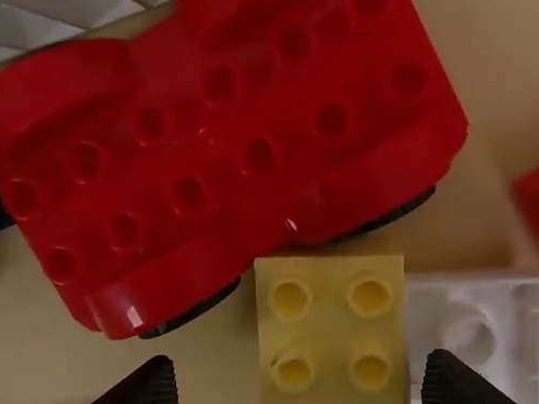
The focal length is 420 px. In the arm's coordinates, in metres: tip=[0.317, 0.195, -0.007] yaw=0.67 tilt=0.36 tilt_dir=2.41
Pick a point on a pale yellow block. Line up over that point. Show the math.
Pale yellow block: pixel (331, 338)
Spot straight below the gripper: (300, 376)
Gap right in the image ≈ 0.007 m
Gap up in the image ≈ 0.010 m
Image right, in the arm's axes = (cos(yaw), sin(yaw)) = (cos(0.67), sin(0.67)) = (0.784, 0.621)
Image up, in the arm's axes = (-sin(yaw), cos(yaw)) = (-0.621, 0.784)
Move = gap right * image right + gap up * image up = 0.007 * (0.784, 0.621) + 0.010 * (-0.621, 0.784) = (-0.001, 0.012) m
New position = tip + move = (0.317, 0.195) + (-0.001, 0.012) = (0.316, 0.207) m
Length of the move = sqrt((-0.001)^2 + 0.012^2) = 0.012 m
Lined up before moving (within 0.02 m)? 0.012 < 0.02, so yes
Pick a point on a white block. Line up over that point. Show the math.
White block: pixel (485, 317)
Spot straight below the gripper: (300, 376)
Gap right in the image ≈ 0.044 m
Gap up in the image ≈ 0.011 m
Image right, in the arm's axes = (cos(yaw), sin(yaw)) = (cos(0.67), sin(0.67)) = (0.784, 0.621)
Image up, in the arm's axes = (-sin(yaw), cos(yaw)) = (-0.621, 0.784)
Move = gap right * image right + gap up * image up = 0.044 * (0.784, 0.621) + 0.011 * (-0.621, 0.784) = (0.028, 0.036) m
New position = tip + move = (0.317, 0.195) + (0.028, 0.036) = (0.345, 0.231) m
Length of the move = sqrt(0.028^2 + 0.036^2) = 0.046 m
Lined up before moving (within 0.02 m)? 0.046 >= 0.02, so no
